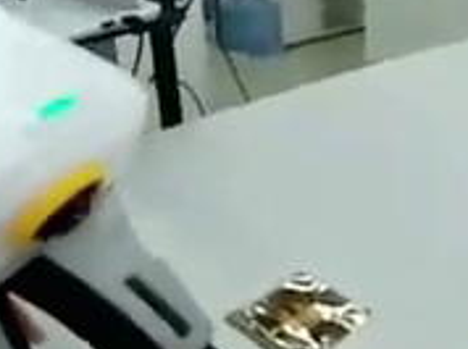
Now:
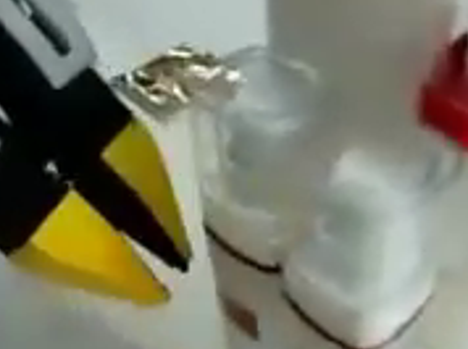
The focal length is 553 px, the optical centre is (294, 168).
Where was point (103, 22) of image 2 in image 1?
[194, 242]
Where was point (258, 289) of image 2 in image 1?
out of view
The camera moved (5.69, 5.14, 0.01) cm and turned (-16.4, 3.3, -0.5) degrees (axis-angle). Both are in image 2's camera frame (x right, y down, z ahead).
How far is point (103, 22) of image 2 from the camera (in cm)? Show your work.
Match in image 1: (194, 242)
Lens distortion: too large to triangulate
Estimated depth ≈ 39.6 cm
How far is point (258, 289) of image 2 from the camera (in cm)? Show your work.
Match in image 1: out of view, so can't triangulate
Estimated depth ≈ 13.3 cm
